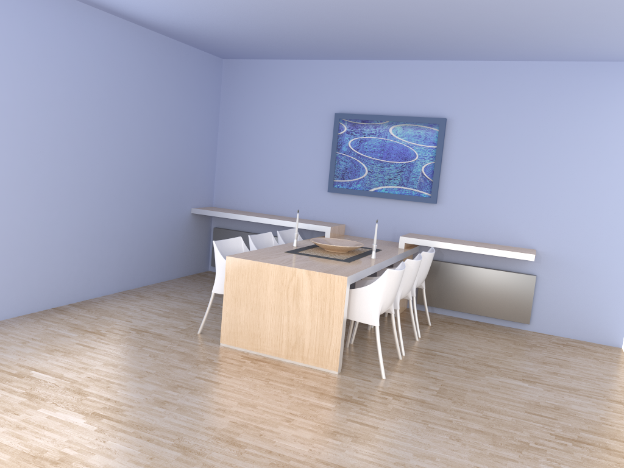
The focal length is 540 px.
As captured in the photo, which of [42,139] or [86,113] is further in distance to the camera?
[86,113]

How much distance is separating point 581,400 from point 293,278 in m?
2.22

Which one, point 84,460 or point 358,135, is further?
point 358,135

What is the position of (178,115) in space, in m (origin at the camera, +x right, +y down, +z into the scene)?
(-1.51, -1.34, 6.09)

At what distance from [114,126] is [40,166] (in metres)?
0.93

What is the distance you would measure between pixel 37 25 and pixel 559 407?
4.87 m

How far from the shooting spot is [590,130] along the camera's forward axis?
5.20m

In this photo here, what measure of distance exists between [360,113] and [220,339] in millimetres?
3119

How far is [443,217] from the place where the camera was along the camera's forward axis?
581 cm

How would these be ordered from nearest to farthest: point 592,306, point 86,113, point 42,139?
1. point 42,139
2. point 86,113
3. point 592,306

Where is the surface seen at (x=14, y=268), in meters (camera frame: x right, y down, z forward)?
(-2.44, 0.28, 4.44)

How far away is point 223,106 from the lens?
6.80 meters

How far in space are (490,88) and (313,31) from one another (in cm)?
192

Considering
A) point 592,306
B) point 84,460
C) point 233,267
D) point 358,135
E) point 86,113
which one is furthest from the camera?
point 358,135

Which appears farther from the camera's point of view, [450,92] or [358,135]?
[358,135]

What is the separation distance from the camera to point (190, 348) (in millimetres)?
4151

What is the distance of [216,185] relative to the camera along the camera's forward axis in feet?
22.7

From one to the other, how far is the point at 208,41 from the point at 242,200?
1.93 metres

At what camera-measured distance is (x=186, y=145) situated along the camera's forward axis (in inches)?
248

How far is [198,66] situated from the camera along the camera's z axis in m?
6.31

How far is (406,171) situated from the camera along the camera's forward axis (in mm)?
5869

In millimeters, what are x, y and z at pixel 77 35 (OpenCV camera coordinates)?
(-2040, -1733, 4706)

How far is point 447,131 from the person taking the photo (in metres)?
5.73
